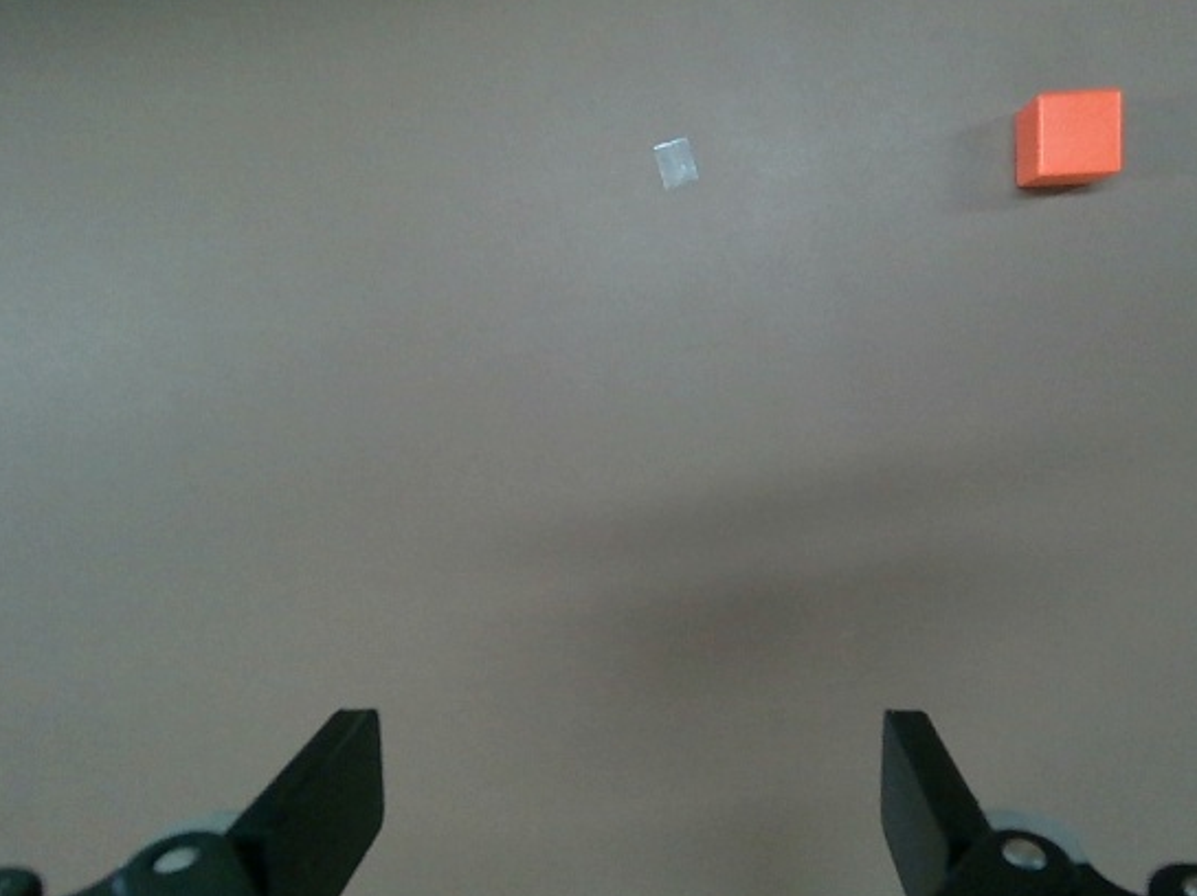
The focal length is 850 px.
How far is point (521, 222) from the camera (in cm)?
58.9
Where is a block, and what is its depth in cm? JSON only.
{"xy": [1068, 128], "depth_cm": 50.0}
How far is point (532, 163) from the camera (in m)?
0.583
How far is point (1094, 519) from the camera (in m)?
0.578
